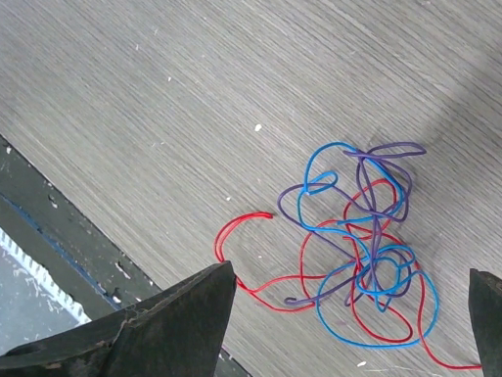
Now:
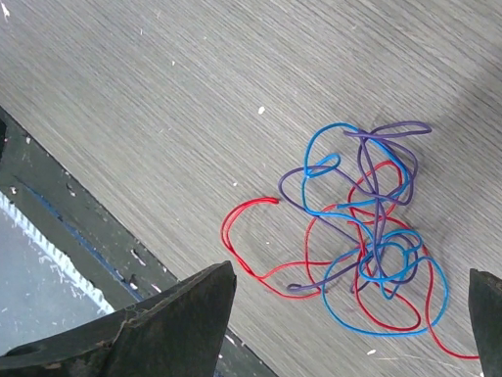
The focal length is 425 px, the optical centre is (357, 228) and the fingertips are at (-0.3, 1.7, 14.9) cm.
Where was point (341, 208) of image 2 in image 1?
[337, 224]
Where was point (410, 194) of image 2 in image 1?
[405, 211]
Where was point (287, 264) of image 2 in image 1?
[279, 278]
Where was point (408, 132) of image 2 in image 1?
[404, 153]
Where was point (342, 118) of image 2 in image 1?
[339, 138]
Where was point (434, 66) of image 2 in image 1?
[429, 91]
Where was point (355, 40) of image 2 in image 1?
[354, 65]
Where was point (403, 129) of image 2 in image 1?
[399, 150]
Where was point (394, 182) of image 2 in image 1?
[389, 200]
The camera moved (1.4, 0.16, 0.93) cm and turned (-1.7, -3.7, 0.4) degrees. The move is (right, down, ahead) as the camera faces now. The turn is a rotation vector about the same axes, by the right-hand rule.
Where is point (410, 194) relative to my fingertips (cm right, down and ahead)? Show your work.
Same point in image 1: (405, 211)
Lens distortion: small
With the camera's turn undone = (405, 211) rotated by (1.7, 3.7, -0.4) degrees = (433, 198)
Disparity in x = 433 - 410 = 23 px
Pixels from centre = 433 - 357 = 76 px
Depth = (focal length * move right - pixels from centre * move ahead) / disparity = (425 * 1.4 - 76 * 0.93) / 23 = (595 - 70.68) / 23 = 524.32 / 23 = 22.8 cm
Right of the camera = (x - centre x) * depth / focal length = (410 - 357) * 22.8 / 425 = 2.8 cm
Down from the camera = (y - centre y) * depth / focal length = (194 - 228) * 22.8 / 425 = -1.8 cm
From the fingertips = (right, down, depth) - fingertips = (2.8, -1.8, 22.8) - (-0.3, 1.7, 14.9) = (3.1, -3.5, 7.9) cm
Between the fingers? no
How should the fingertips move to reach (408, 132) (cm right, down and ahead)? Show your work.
Same point in image 1: (404, 153)
Lens distortion: small
With the camera's turn undone = (404, 153) rotated by (1.7, 3.7, -0.4) degrees = (432, 139)
Disparity in x = 432 - 408 = 24 px
Pixels from centre = 432 - 357 = 75 px
Depth = (focal length * move right - pixels from centre * move ahead) / disparity = (425 * 1.4 - 75 * 0.93) / 24 = (595 - 69.75) / 24 = 525.25 / 24 = 21.9 cm
Right of the camera = (x - centre x) * depth / focal length = (408 - 357) * 21.9 / 425 = 2.6 cm
Down from the camera = (y - centre y) * depth / focal length = (132 - 228) * 21.9 / 425 = -4.9 cm
From the fingertips = (right, down, depth) - fingertips = (2.6, -4.9, 21.9) - (-0.3, 1.7, 14.9) = (2.9, -6.6, 7.0) cm
Between the fingers? no
